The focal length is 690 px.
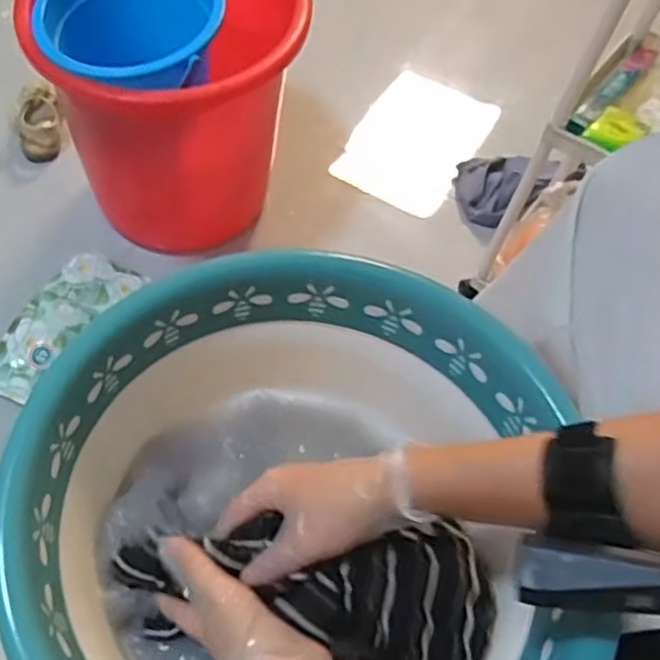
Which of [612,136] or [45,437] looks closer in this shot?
[45,437]

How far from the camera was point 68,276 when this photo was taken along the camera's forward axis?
90.6 centimetres

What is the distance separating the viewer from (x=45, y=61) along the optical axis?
733 millimetres

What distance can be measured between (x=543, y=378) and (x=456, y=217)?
60.0cm

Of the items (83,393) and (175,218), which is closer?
(83,393)

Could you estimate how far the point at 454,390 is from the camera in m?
0.528

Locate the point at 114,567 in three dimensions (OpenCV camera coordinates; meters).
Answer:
(-0.151, 0.167, 0.455)

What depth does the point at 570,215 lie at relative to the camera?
1.877 feet

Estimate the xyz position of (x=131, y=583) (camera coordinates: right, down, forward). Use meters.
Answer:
(-0.138, 0.176, 0.451)

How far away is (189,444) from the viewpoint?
543mm

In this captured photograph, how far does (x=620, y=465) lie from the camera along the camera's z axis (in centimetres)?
36.3

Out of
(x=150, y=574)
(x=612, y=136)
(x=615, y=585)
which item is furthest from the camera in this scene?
(x=612, y=136)

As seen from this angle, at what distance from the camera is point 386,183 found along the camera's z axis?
7.126ft

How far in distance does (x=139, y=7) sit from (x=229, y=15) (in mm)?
194

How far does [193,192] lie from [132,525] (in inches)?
21.04

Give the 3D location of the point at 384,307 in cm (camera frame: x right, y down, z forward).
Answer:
(3.8, -1.4, 51.8)

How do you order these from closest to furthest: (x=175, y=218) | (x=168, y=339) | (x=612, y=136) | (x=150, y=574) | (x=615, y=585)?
(x=615, y=585) → (x=150, y=574) → (x=168, y=339) → (x=612, y=136) → (x=175, y=218)

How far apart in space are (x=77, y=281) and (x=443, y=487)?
67.0 cm

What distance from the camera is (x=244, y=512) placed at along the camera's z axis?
0.439 metres

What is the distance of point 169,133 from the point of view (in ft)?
2.665

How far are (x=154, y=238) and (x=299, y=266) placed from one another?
0.503m

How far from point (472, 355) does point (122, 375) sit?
9.75 inches

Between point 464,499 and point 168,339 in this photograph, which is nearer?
point 464,499
